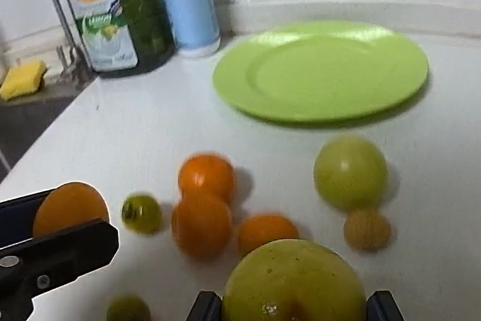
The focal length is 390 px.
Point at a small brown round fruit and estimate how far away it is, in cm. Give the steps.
Pixel: (367, 230)
Edge pixels: (343, 231), (393, 231)
Span in pixels = 393 − 343 = 50 px
True span ≈ 3.0 cm
Distance = focal length × true span ÷ span in pixels = 390 × 3.0 ÷ 50 = 23.4 cm
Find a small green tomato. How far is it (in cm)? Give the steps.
Pixel: (142, 213)
Edge pixels: (142, 193), (142, 235)
Span in pixels = 235 − 193 = 42 px
True span ≈ 2.9 cm
Distance = focal length × true span ÷ span in pixels = 390 × 2.9 ÷ 42 = 26.9 cm
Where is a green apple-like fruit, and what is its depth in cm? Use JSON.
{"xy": [350, 172], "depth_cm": 23.8}
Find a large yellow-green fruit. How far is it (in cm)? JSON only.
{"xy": [295, 312], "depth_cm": 10.3}
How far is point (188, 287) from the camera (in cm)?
23.1
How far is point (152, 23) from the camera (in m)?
0.435
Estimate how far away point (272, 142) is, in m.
0.326
